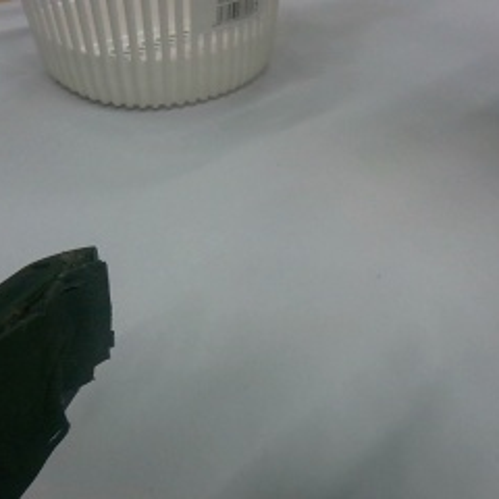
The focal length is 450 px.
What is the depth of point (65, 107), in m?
0.255
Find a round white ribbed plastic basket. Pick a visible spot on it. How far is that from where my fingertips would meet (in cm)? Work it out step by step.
Where the fingertips would meet: at (323, 279), depth ≈ 11.4 cm
Round white ribbed plastic basket: at (136, 53), depth ≈ 23.2 cm
Ahead = object depth − fingertip depth = 23.2 − 11.4 = 11.8 cm
Right of the fingertips ≈ -8.6 cm
Down from the fingertips ≈ -10.9 cm
Straight-line distance = √(ahead² + right² + down²) = √(11.8² + (-8.6)² + (-10.9)²) = 18.2 cm
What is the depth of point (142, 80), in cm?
24.5
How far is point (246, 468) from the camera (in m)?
0.137
